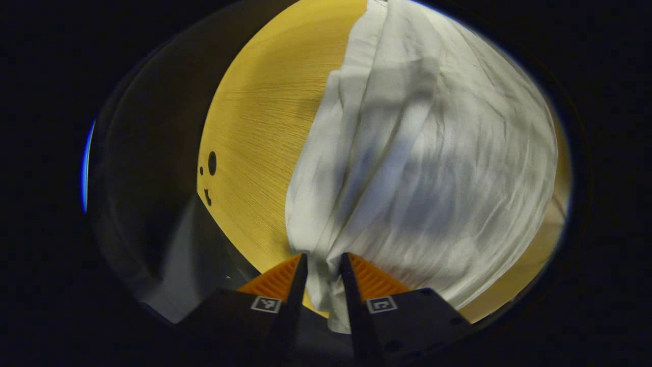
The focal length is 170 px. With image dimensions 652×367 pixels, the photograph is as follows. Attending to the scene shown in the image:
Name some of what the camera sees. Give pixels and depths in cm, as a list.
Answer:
- yellow wooden table (255,128): 19.0 cm

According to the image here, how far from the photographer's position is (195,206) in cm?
37.4

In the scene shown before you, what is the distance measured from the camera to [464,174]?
7.7 centimetres

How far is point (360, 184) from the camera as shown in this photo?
0.116 meters

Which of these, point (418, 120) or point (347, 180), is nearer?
point (418, 120)

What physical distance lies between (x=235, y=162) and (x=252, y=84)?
15.2 centimetres

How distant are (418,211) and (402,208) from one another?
0.011 m

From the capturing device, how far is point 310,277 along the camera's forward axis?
5.66 inches

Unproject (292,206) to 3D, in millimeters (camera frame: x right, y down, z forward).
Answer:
(-33, 22, 154)

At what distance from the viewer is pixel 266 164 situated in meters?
0.180

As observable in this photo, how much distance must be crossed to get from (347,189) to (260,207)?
126 mm

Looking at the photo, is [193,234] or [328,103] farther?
[193,234]

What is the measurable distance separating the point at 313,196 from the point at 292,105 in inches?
4.47

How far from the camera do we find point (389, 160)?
10.0cm

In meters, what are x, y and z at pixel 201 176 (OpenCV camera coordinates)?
(-0.326, -0.030, 0.335)

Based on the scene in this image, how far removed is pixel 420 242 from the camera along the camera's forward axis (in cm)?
9.4

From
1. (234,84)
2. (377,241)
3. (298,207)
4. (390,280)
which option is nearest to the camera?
(390,280)

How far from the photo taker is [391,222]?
0.344 feet
